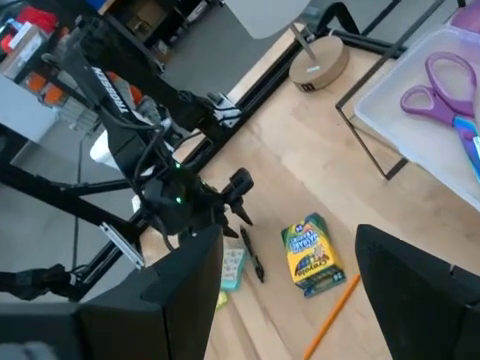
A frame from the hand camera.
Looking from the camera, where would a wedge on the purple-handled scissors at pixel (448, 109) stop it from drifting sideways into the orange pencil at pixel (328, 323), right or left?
left
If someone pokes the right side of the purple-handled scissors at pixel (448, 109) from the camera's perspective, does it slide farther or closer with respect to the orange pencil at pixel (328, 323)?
closer
